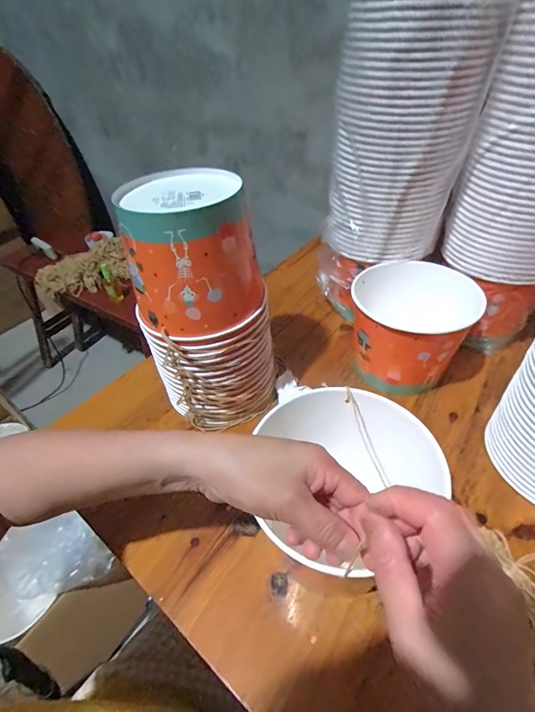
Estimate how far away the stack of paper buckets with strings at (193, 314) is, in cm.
44.5
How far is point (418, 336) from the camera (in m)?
0.440
